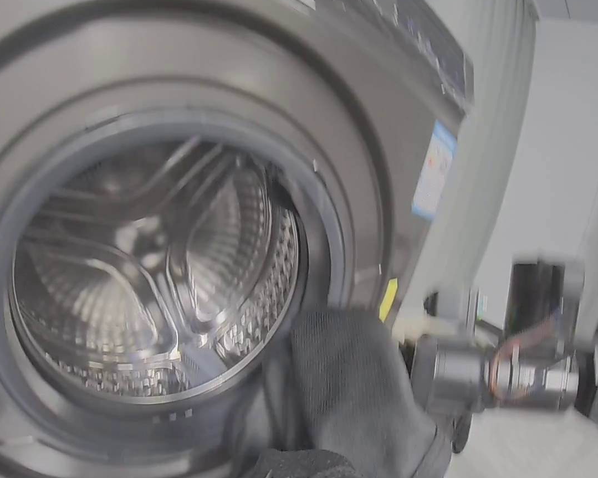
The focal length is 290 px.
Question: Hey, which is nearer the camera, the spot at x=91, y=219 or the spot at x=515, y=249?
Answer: spot at x=91, y=219

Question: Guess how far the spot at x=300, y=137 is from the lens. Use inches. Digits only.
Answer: 9.3

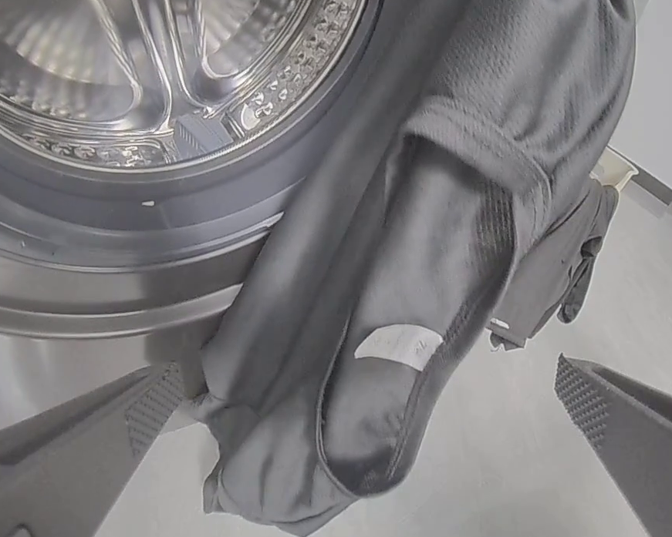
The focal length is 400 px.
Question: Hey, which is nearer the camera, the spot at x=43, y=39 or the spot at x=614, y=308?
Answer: spot at x=43, y=39

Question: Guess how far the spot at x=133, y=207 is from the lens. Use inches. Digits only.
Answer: 10.1

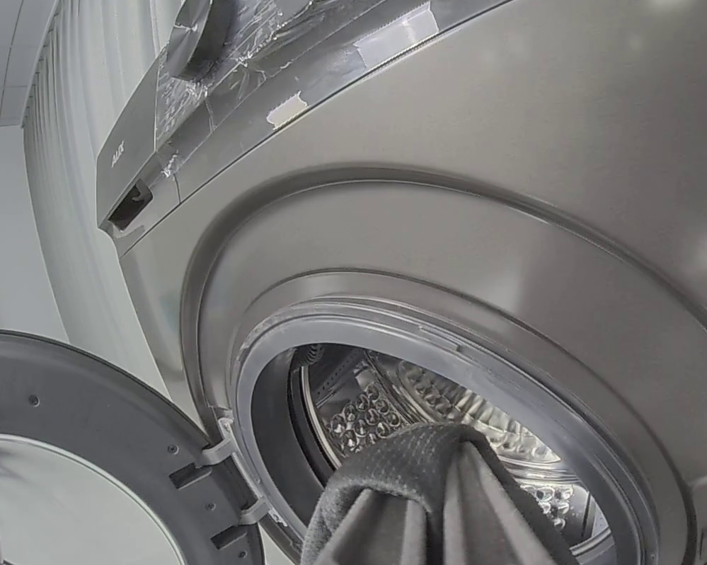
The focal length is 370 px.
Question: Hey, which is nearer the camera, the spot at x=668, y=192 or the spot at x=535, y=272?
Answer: spot at x=668, y=192

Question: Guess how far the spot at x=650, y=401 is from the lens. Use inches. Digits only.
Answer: 4.4

